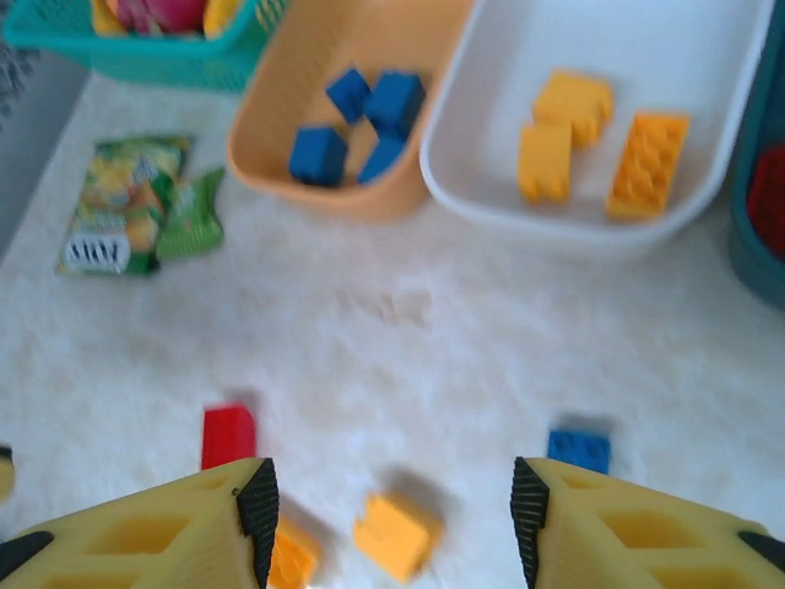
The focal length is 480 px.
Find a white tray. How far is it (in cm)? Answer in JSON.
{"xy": [685, 55], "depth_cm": 31.7}
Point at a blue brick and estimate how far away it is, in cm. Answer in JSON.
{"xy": [317, 160], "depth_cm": 37.0}
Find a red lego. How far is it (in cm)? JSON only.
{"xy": [229, 428], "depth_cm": 34.2}
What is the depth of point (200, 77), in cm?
45.4
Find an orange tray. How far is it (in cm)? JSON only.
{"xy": [323, 37], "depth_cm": 42.1}
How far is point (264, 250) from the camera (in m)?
0.41
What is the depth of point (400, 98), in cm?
35.7
